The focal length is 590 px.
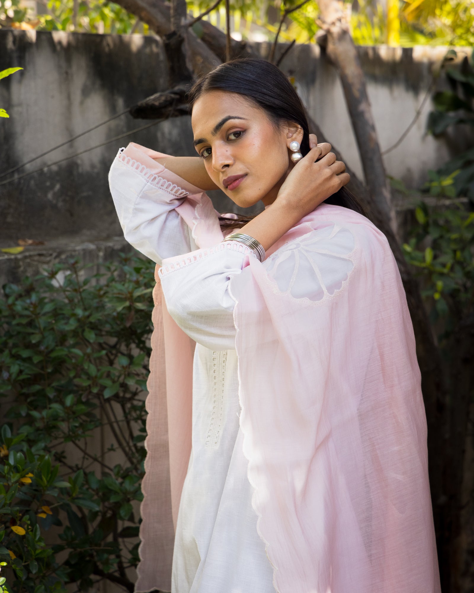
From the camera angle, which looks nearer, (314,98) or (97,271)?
(97,271)

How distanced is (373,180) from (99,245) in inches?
58.6

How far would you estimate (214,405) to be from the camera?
159 centimetres

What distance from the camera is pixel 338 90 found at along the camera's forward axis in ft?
12.7

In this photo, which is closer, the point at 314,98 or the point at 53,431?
the point at 53,431

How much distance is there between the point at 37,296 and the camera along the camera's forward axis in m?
2.44

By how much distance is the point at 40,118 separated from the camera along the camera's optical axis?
9.96 feet

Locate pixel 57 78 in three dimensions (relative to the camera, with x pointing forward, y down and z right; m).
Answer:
(3.06, -1.12, -0.93)

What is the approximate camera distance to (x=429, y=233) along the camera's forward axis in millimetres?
3715

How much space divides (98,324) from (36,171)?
103 cm

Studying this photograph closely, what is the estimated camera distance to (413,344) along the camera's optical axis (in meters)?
1.53

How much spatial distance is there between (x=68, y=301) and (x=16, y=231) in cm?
60

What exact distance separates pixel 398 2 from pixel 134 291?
4930 millimetres

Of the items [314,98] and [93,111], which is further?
[314,98]

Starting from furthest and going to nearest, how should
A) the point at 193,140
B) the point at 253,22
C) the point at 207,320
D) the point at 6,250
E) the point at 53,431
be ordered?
1. the point at 253,22
2. the point at 193,140
3. the point at 6,250
4. the point at 53,431
5. the point at 207,320

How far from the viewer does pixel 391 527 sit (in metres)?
1.42

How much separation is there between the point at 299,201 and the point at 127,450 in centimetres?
178

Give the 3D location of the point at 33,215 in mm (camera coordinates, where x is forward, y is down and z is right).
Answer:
(3033, -412, -1040)

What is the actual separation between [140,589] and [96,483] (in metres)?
0.45

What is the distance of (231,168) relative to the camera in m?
1.55

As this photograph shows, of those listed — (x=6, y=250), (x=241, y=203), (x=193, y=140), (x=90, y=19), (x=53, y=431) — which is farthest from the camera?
(x=90, y=19)

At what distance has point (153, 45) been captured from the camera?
3291mm

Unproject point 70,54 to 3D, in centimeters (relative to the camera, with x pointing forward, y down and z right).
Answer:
(309, -126, -87)
